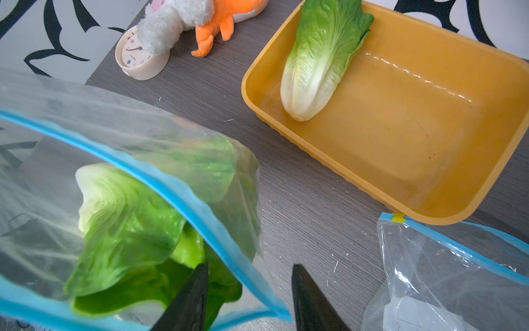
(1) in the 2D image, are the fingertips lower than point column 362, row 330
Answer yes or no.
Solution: no
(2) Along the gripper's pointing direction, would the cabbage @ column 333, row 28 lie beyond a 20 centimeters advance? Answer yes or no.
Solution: yes
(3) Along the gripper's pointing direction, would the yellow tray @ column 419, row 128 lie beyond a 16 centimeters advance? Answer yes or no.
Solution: yes
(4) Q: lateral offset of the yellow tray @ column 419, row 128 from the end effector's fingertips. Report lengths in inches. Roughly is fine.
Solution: right by 10
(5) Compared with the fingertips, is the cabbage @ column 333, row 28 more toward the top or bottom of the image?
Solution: top
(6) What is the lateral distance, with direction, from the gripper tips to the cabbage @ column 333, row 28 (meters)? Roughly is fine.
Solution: right by 0.11
